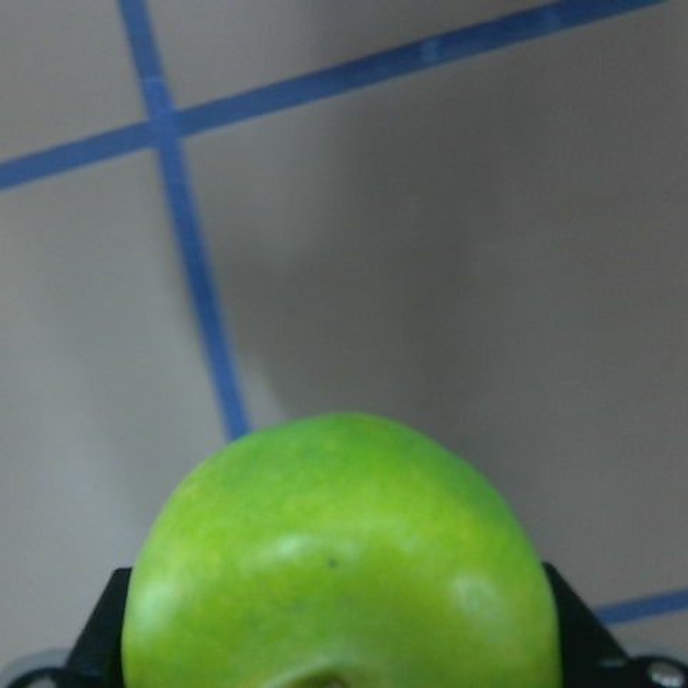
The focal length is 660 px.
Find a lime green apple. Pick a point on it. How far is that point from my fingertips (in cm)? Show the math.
Where the fingertips would meet: pixel (329, 585), depth: about 16.0 cm
Lime green apple: pixel (333, 552), depth: about 11.2 cm
Forward = object depth - fingertip depth = 11.2 - 16.0 = -4.8 cm
Right of the fingertips: about -0.3 cm
Down from the fingertips: about -2.3 cm
Straight-line distance = sqrt(forward^2 + right^2 + down^2) = sqrt((-4.8)^2 + (-0.3)^2 + (-2.3)^2) = 5.3 cm
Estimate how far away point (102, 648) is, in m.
0.12
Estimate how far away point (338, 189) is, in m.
0.24
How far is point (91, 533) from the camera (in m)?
0.27
